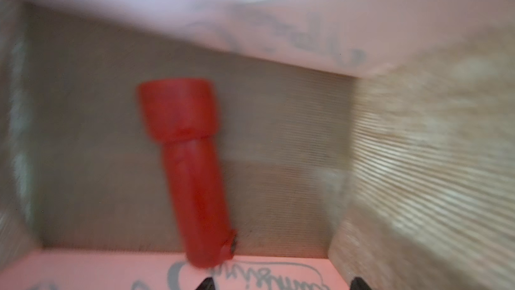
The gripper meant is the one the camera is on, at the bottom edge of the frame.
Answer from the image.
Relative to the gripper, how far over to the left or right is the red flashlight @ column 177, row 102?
Left: 6.6 cm
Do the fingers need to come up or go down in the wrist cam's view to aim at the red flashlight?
Up
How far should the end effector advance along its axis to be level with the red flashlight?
7.4 cm
